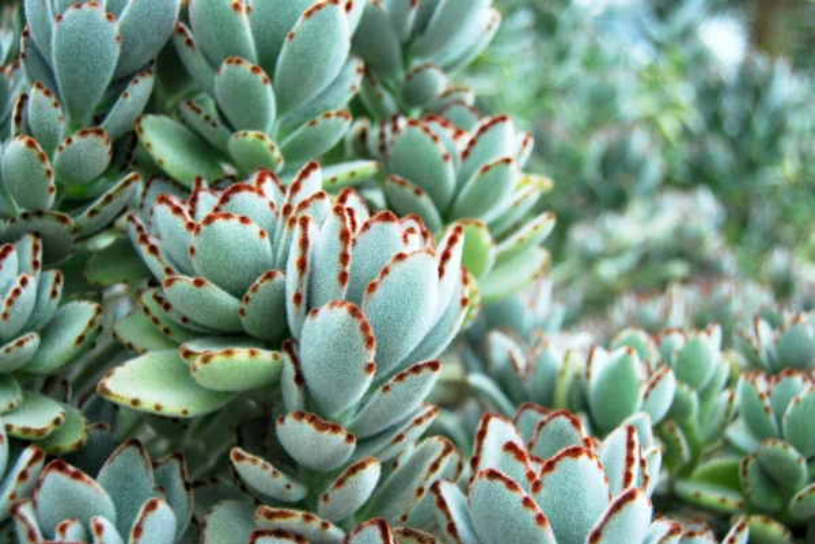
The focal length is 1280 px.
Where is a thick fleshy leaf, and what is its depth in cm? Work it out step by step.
Position in the image: (160, 387)
Endpoints: (105, 377), (231, 399)
Apparent span = √((231 - 105)² + (399 - 377)²) = 128 px
True span ≈ 4.4 cm
Distance from the camera = focal length · true span / apparent span = 1280 · 4.4 / 128 = 44.0 cm
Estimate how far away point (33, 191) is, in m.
0.472
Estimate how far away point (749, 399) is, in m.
0.555
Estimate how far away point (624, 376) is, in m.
0.541
